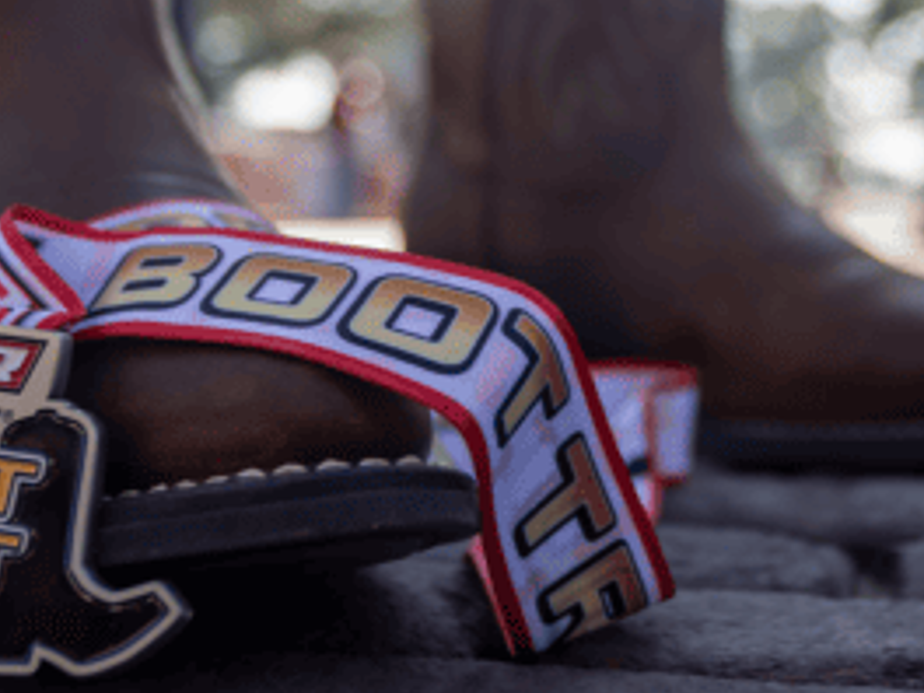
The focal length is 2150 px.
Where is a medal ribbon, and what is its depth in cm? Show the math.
Pixel: (407, 351)
Edge pixels: (1, 218), (659, 491)
Apparent span = √((659 − 1)² + (491 − 218)²) = 712 px
Real span ≈ 15.2 cm
Depth = focal length × real span / apparent span = 2150 × 15.2 / 712 = 45.9 cm
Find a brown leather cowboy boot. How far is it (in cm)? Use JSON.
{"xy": [645, 8], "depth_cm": 62.3}
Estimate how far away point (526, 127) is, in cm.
61.8
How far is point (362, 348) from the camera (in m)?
0.454
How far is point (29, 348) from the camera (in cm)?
44.6
